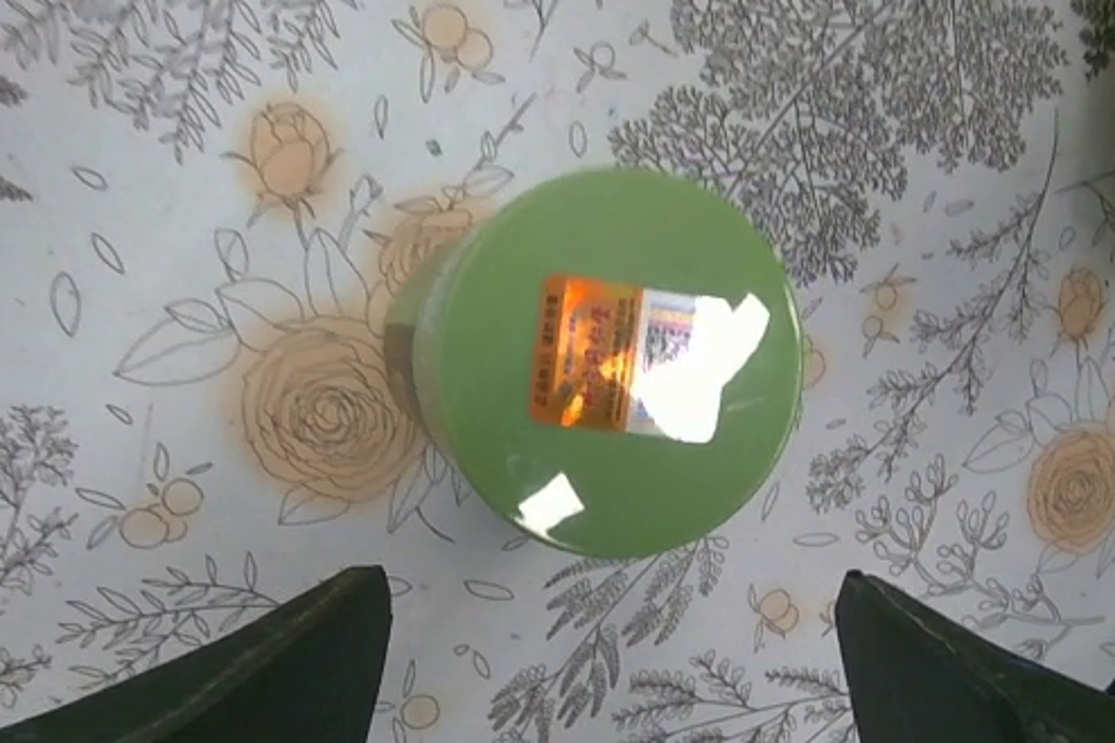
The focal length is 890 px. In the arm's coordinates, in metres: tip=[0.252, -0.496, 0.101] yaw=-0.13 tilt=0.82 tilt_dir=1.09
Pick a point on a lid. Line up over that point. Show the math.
Lid: at (617, 473)
Spot straight below the gripper: (514, 524)
Error right in the image ≈ -0.011 m (measured parallel to the ground, though from here the point appears right of the landing spot)
Error up in the image ≈ 0.024 m
Image right, in the arm's axes = (cos(yaw), sin(yaw)) = (cos(-0.13), sin(-0.13)) = (0.992, -0.130)
Image up, in the arm's axes = (-sin(yaw), cos(yaw)) = (0.130, 0.992)
Move = error right × image right + error up × image up = -0.011 × (0.992, -0.130) + 0.024 × (0.130, 0.992) = (-0.008, 0.025) m
Target = tip + move = (0.252, -0.496) + (-0.008, 0.025) = (0.244, -0.471) m
Length of the move = √((-0.008)² + 0.025²) = 0.026 m
Lined up to begin with (within 0.02 m)? 0.026 ≥ 0.02, so no
